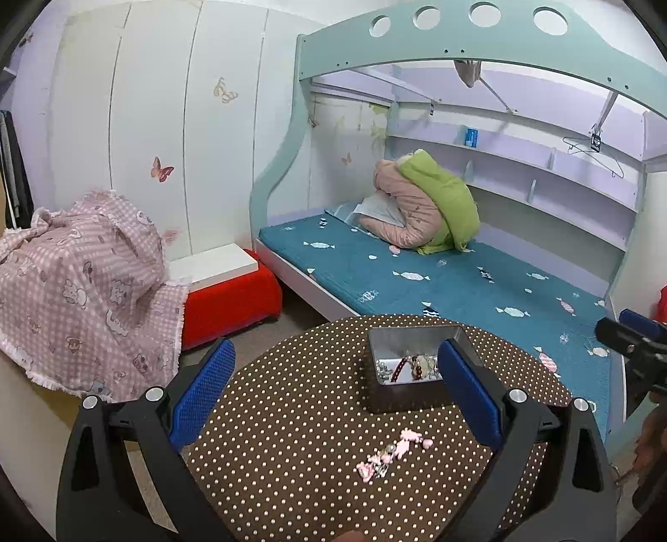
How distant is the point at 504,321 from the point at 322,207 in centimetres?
134.9

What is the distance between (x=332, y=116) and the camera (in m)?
1.49

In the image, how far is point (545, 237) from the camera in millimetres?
1213

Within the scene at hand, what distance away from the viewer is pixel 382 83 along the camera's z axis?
1.56m

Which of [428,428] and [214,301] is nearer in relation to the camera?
[428,428]

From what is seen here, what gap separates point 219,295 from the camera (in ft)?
3.71

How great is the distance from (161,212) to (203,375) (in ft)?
4.42

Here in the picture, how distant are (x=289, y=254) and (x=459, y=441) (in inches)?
45.29

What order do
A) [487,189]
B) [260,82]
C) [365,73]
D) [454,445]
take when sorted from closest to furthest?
1. [454,445]
2. [365,73]
3. [260,82]
4. [487,189]

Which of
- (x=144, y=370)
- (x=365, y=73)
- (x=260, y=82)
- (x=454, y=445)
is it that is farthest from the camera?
(x=260, y=82)

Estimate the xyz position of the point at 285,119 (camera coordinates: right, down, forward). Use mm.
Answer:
(-280, -878, 1313)

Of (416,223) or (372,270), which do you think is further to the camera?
(416,223)

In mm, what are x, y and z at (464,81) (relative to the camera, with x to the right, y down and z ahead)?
(488, -706, 684)

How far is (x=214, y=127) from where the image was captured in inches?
42.71

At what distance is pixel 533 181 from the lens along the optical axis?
1.10 meters

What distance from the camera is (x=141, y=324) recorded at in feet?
2.66

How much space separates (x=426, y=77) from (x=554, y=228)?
4.574 ft

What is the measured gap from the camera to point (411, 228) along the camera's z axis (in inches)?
52.70

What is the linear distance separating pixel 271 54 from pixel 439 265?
1496mm

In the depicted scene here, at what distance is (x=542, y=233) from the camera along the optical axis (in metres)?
1.23

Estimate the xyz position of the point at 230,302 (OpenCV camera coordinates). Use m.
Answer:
(-0.498, 0.153, 1.188)

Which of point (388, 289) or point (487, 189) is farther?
point (487, 189)

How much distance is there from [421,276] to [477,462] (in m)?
1.01
